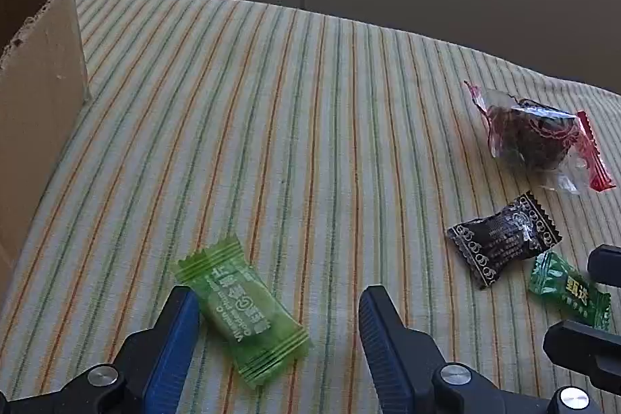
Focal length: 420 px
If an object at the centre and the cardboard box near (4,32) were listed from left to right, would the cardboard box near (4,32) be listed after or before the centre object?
before
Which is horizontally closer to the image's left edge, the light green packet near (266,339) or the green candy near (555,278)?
the light green packet
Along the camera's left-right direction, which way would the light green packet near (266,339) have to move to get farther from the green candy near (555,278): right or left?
left
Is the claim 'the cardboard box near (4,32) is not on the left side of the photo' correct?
no
